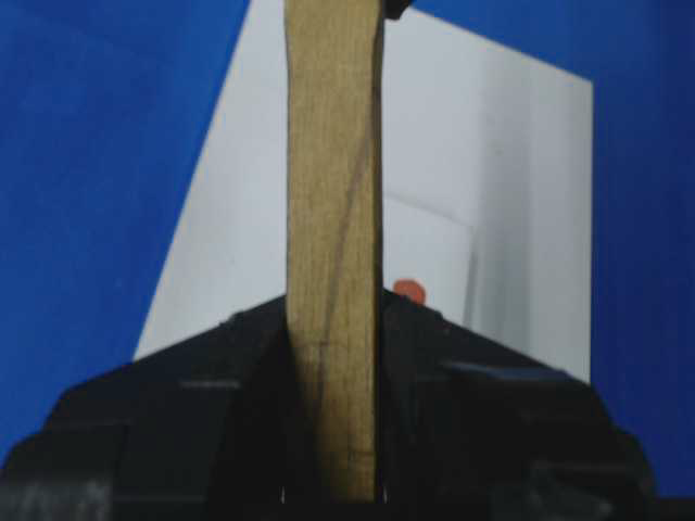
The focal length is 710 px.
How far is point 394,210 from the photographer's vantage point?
362mm

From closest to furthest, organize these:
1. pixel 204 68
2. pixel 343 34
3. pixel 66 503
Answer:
pixel 66 503
pixel 343 34
pixel 204 68

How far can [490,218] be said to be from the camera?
0.40 meters

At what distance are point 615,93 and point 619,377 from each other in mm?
204

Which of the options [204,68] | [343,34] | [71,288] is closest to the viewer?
[343,34]

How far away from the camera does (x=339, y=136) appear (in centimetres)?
12.5

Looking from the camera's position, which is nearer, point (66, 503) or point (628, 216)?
point (66, 503)

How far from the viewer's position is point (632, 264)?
1.388 ft

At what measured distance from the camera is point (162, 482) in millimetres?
64

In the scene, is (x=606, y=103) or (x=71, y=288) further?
(x=606, y=103)

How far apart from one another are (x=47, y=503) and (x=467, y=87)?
408 mm

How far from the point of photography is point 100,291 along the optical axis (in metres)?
0.32

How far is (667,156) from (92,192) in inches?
14.33

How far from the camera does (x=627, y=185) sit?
0.45 metres

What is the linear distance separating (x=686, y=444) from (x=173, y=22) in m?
0.36

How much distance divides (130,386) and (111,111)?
0.992 ft

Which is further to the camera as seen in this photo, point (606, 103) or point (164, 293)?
point (606, 103)

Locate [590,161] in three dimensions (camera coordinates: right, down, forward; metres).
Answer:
(0.155, -0.069, 0.443)

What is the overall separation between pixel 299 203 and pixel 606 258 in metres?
0.34

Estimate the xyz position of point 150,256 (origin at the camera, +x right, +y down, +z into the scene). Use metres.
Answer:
(-0.090, -0.007, 0.332)

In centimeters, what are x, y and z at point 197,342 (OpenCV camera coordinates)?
(-2.1, 1.0, 10.0)

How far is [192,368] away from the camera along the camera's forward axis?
0.09m

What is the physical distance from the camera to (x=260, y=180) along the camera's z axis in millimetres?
362
